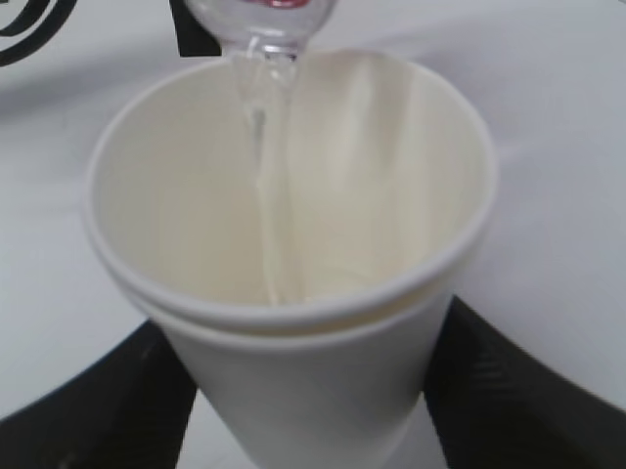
Input: The spot at pixel (x=312, y=238) is how far from the camera?
Output: Approximately 146 millimetres.
Input: the spot at pixel (x=46, y=441) further from lens than the spot at pixel (x=24, y=71)
Write 1 for yes and 0 for no.
Output: 0
Input: How far away from the viewer does the spot at pixel (x=111, y=403) sit?
Output: Looks like 73 millimetres.
Input: What's the depth of the spot at pixel (x=579, y=393) in this frame?
Output: The camera is 75 millimetres from the spot at pixel (x=579, y=393).
Input: Is the spot at pixel (x=325, y=242) further back in the scene than the spot at pixel (x=105, y=164)? Write 1 for yes and 0 for no.
Output: 1
Input: Taking depth into account, what's the distance between the spot at pixel (x=312, y=238) and the spot at pixel (x=579, y=393)?
Output: Approximately 85 millimetres.
